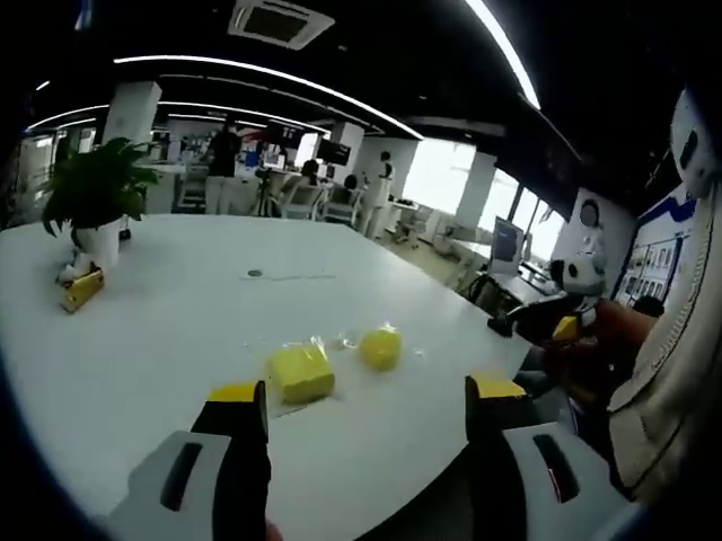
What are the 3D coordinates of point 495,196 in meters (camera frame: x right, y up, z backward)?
(2.687, 1.528, -4.253)

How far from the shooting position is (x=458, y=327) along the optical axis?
0.66m

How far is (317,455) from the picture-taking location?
0.23m

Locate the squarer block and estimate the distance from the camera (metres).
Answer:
(300,373), 0.305 metres

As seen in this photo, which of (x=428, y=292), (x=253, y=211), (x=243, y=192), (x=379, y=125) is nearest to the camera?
(x=428, y=292)

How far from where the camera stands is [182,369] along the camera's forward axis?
10.14 inches

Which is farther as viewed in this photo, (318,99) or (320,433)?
(318,99)

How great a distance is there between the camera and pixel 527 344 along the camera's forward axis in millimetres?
662

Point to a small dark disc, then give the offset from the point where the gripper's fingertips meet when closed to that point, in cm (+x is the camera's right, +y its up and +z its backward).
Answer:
(255, 273), offset (-29.4, 4.3, -47.0)

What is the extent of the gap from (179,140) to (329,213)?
4423 millimetres

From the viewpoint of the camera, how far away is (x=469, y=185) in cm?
465.0

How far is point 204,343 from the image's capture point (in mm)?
324

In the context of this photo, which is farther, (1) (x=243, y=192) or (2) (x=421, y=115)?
(2) (x=421, y=115)

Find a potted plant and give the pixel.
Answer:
[96, 197]

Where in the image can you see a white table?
(147, 349)

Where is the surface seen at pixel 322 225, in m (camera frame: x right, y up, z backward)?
(-0.238, 0.241, -1.265)

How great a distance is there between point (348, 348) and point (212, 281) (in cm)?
36.1

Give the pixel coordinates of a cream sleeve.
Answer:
[677, 361]

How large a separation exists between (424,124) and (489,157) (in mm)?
1575

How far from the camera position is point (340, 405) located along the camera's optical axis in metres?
0.32

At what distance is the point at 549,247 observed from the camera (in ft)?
11.43

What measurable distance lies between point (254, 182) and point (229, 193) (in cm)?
50.4
